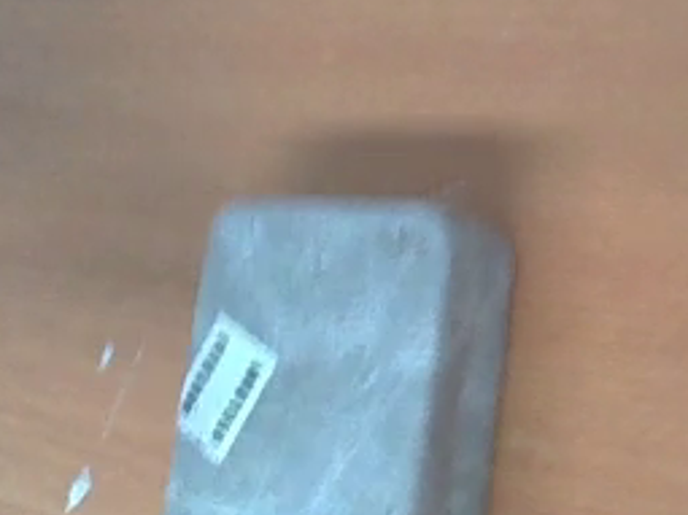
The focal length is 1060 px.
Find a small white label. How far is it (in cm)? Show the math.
Location: (233, 368)
Opposite edges: (194, 437), (249, 335)
Size in the image = √((249 - 194)² + (437 - 335)²) = 116 px
Physical size ≈ 2.7 cm
Depth = focal length × physical size / size in the image = 1060 × 2.7 / 116 = 24.7 cm
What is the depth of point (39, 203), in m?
0.32
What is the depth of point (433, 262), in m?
0.22
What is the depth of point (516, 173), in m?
0.25
